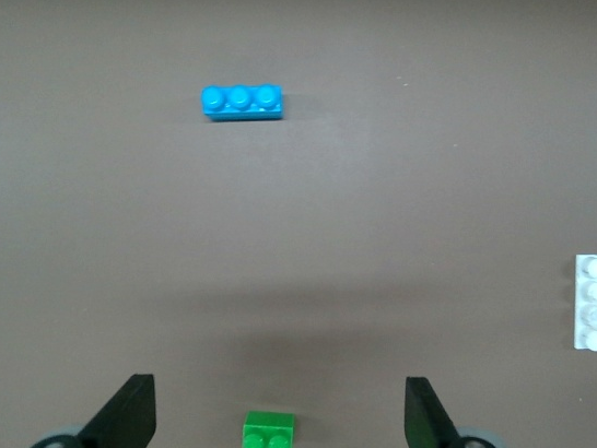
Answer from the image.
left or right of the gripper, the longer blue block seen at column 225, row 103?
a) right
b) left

b

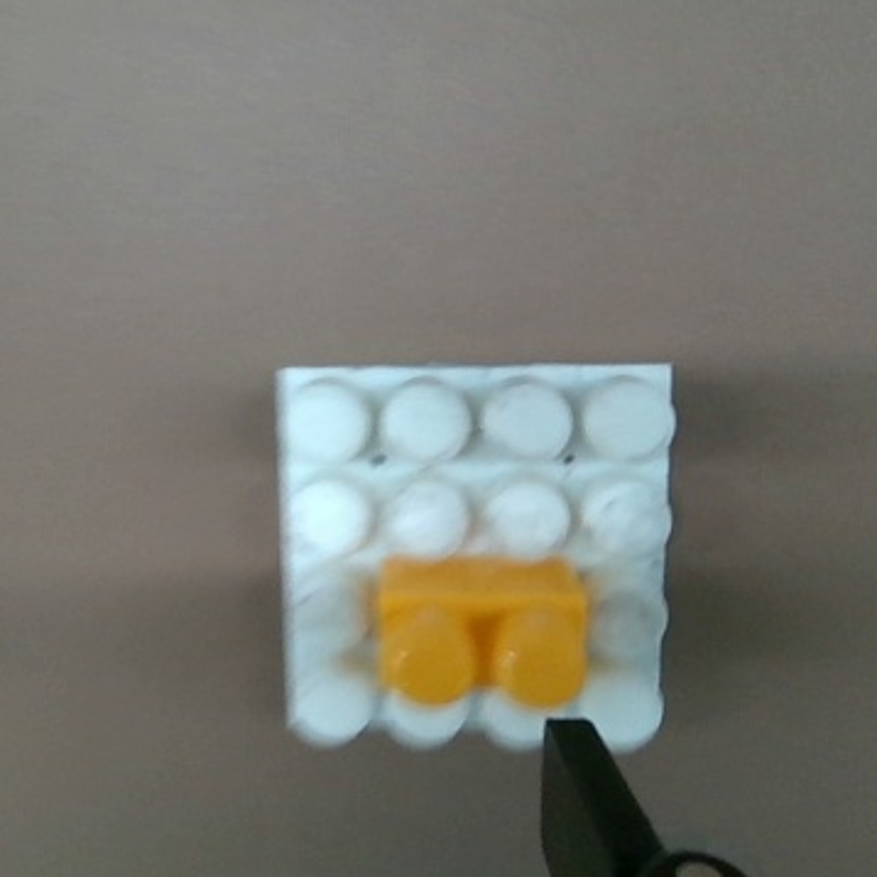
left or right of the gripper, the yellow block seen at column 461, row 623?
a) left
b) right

b

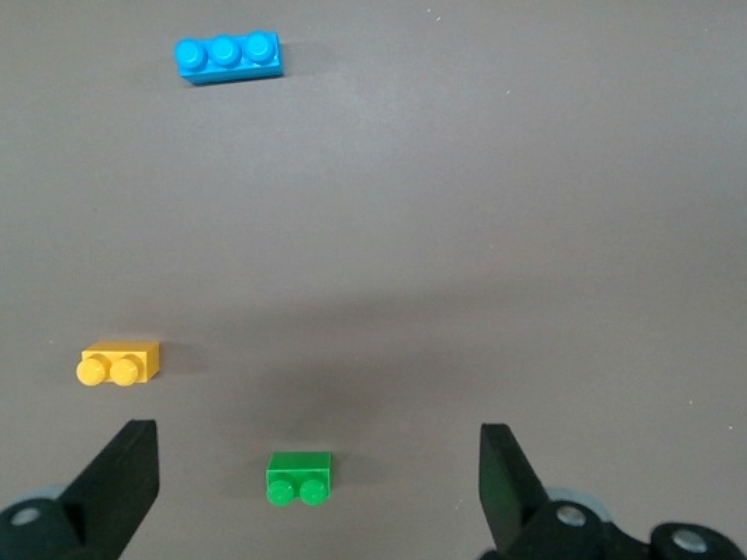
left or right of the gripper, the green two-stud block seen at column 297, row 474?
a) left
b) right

a

